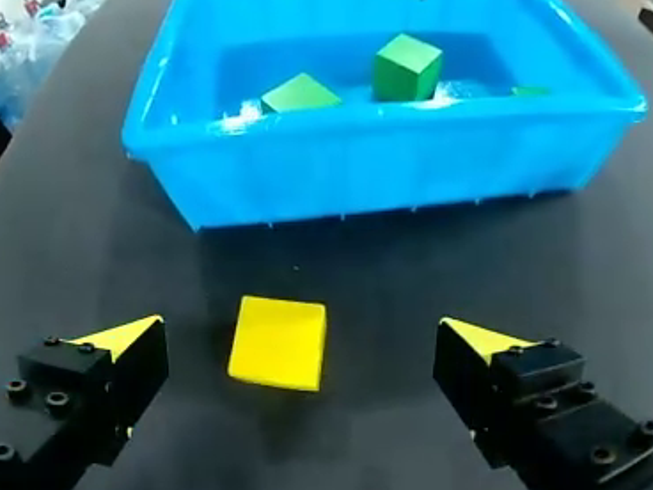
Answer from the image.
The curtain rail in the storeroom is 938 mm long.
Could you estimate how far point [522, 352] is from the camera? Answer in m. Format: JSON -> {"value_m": 0.081}
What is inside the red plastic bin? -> The bin is blue, not red, and it has green blocks in it.
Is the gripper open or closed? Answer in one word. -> Open
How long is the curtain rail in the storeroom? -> The curtain rail in the storeroom is 938 mm long.
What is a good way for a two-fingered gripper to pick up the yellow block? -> Grip it gently by opposite sides
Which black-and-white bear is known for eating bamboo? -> The giant panda
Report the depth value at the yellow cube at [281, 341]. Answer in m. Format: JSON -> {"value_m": 0.128}
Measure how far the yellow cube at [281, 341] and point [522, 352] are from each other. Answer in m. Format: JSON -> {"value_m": 0.079}
